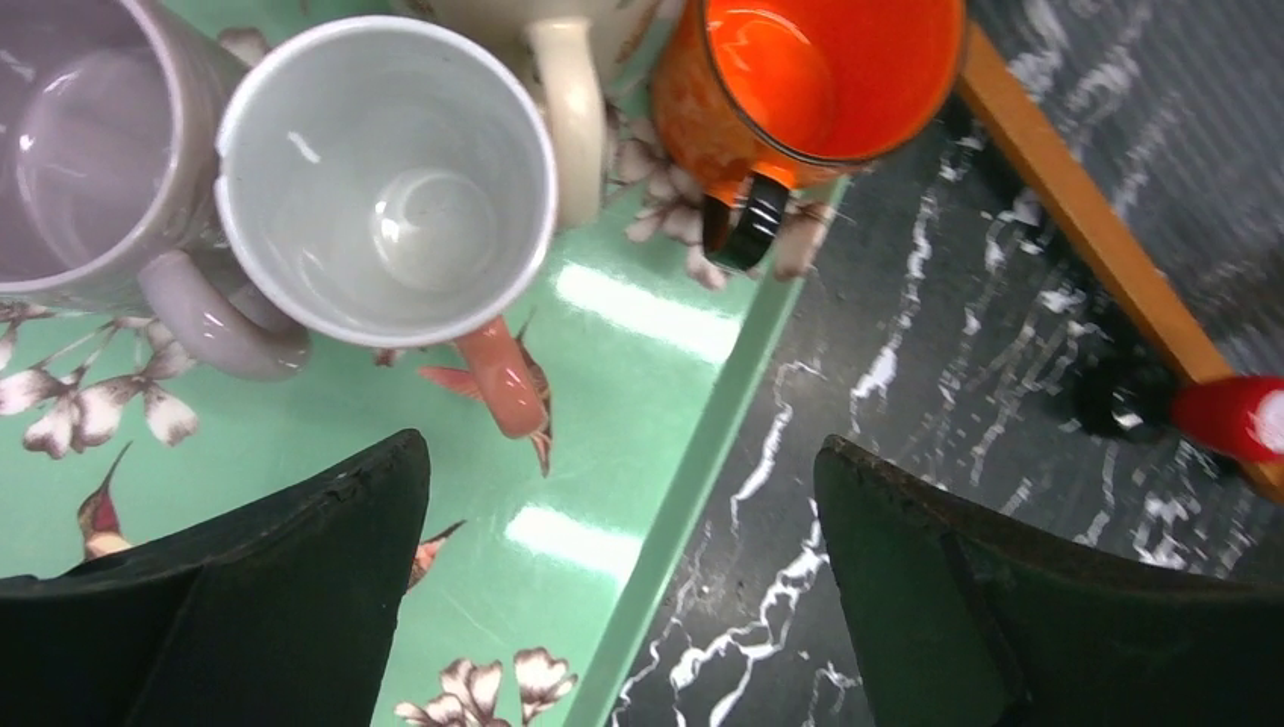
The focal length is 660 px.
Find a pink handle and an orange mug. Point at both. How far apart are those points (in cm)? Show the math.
Pink handle: pixel (488, 347), depth ≈ 18.9 cm
Orange mug: pixel (800, 84), depth ≈ 27.5 cm
Gap across the image ≈ 16.0 cm
Depth gap = 27.5 - 18.9 = 8.6 cm
Total distance = √(gap across the image² + depth gap²) = √(16.0² + 8.6²) = 18.2 cm
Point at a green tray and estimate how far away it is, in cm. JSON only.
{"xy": [532, 599], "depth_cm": 28.1}
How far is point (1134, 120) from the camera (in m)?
0.314
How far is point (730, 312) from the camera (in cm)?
28.5
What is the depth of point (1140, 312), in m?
0.297
